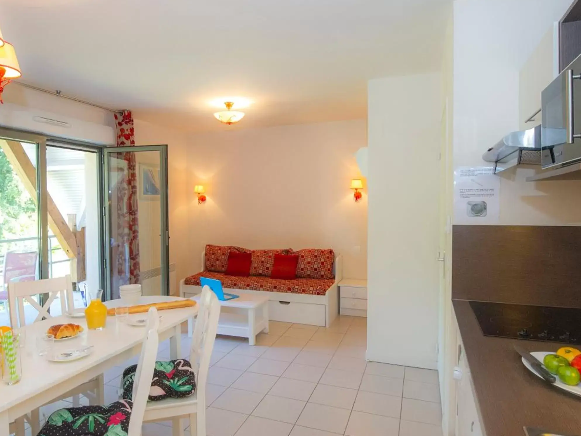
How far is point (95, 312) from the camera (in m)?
2.041
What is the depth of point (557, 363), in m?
1.170
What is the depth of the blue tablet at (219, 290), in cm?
319.3
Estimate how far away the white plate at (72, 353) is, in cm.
164.0
